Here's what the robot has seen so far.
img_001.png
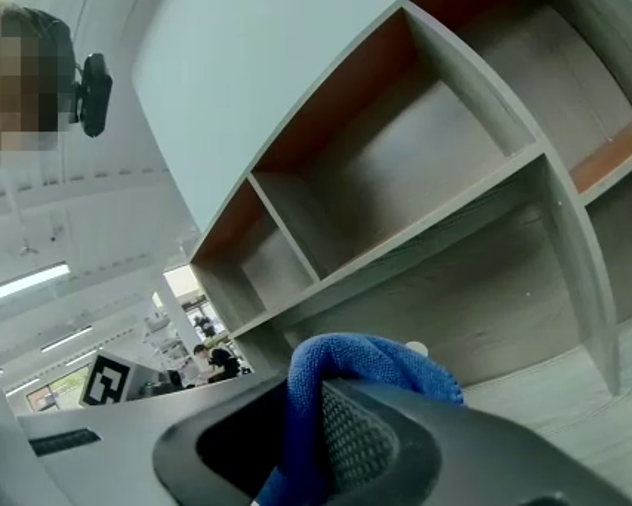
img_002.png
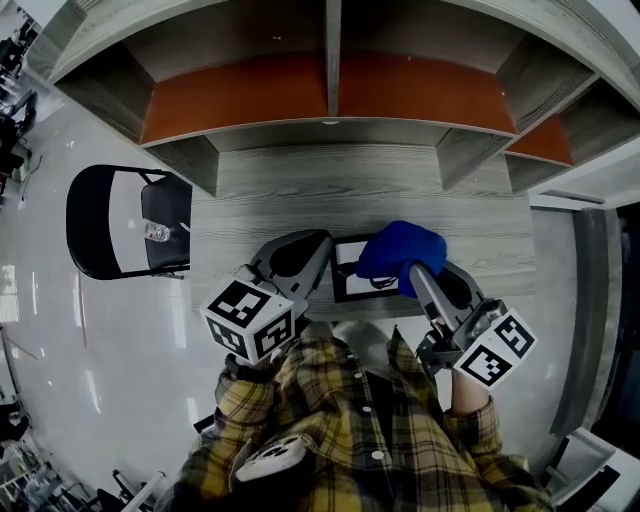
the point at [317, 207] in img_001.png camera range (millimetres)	419
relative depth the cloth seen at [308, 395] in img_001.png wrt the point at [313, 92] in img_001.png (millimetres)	-159
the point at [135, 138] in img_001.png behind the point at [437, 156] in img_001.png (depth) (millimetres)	1212
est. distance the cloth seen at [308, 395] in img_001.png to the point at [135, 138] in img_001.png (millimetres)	2411
